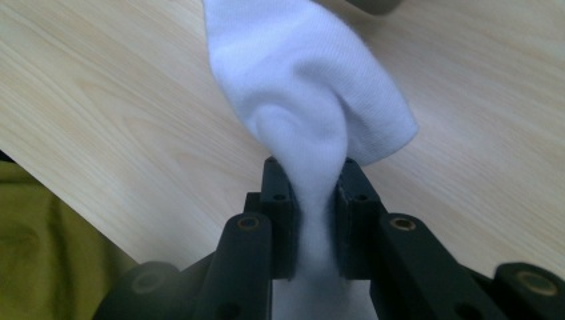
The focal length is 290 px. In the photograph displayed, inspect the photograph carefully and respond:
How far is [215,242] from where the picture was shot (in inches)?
6.90

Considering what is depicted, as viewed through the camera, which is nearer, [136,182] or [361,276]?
[361,276]

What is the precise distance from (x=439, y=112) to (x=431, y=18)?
5.1 cm

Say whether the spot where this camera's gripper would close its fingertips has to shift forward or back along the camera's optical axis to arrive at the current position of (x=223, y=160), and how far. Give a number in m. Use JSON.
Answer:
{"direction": "forward", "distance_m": 0.061}

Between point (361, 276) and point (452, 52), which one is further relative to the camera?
point (452, 52)

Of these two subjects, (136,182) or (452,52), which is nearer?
(452,52)

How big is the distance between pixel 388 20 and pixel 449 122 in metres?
0.06

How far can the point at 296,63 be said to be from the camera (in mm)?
76

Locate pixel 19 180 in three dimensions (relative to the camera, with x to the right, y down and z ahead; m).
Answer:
(-0.235, 0.019, 0.257)

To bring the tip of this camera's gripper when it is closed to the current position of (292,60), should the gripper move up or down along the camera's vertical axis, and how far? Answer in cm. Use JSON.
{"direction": "up", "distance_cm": 3.3}

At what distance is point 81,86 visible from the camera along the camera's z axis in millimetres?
189

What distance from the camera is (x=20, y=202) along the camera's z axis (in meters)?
0.25

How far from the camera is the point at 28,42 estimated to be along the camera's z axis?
0.20 m

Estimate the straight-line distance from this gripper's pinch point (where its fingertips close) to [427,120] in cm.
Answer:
8.4

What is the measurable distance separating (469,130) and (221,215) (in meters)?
0.14

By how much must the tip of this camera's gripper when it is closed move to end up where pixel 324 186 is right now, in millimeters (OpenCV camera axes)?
(4, 1, -24)

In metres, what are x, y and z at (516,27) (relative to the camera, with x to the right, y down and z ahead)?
(0.120, -0.067, 0.147)

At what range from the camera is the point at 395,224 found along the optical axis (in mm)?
70

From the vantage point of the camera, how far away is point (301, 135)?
85 millimetres

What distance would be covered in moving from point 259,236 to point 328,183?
0.03 meters

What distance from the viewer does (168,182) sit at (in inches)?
7.07

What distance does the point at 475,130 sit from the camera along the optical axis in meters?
0.15

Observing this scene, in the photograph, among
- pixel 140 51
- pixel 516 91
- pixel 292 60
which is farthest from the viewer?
pixel 140 51

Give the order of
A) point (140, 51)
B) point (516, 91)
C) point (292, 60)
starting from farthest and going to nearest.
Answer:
point (140, 51) > point (516, 91) > point (292, 60)

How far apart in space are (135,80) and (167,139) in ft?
0.14

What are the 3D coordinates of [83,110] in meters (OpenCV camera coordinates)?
(-0.130, -0.033, 0.189)

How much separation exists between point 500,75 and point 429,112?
0.04 m
